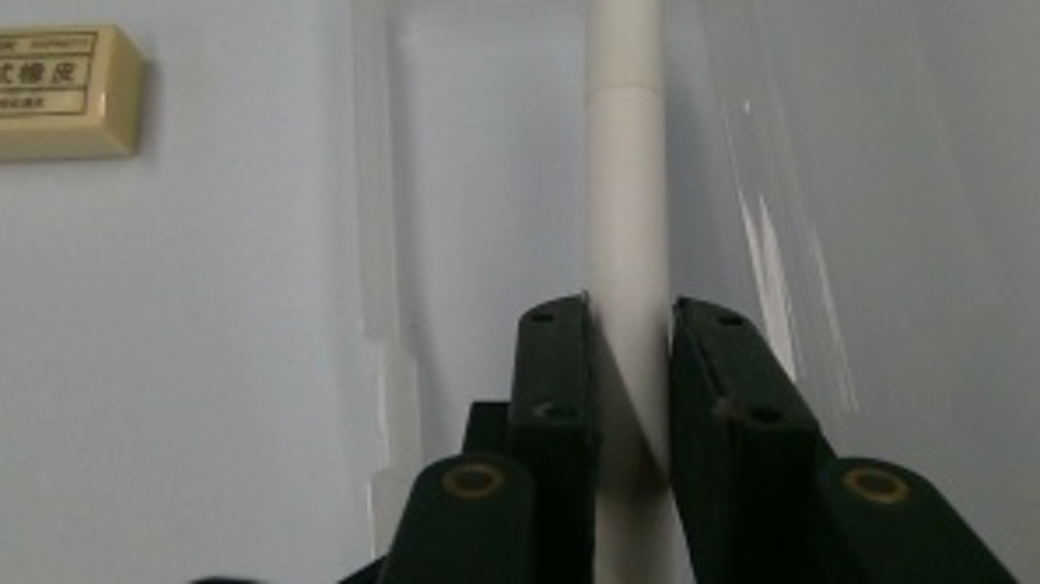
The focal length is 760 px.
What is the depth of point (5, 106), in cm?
13.8
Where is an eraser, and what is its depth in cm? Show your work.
Pixel: (36, 85)
Opposite edges: (33, 29), (33, 159)
Apparent size = 159 − 29 = 130 px
Actual size ≈ 2.4 cm
Distance from the camera = focal length × actual size / apparent size = 760 × 2.4 / 130 = 14.0 cm
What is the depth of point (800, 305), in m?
0.14
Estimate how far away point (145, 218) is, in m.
0.15
